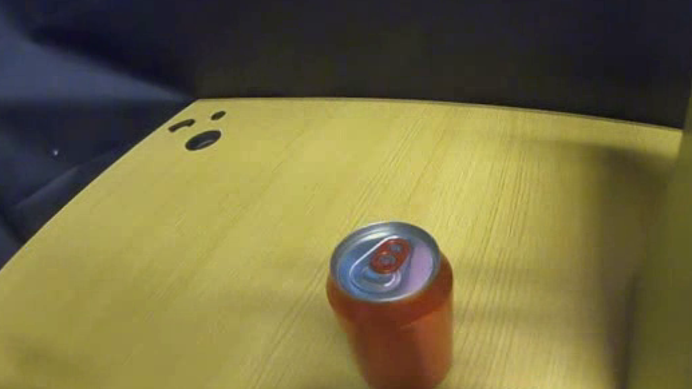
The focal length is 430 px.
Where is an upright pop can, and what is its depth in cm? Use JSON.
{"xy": [391, 306], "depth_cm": 18.3}
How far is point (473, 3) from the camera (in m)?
0.377
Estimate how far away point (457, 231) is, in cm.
35.7
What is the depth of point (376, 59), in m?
0.496
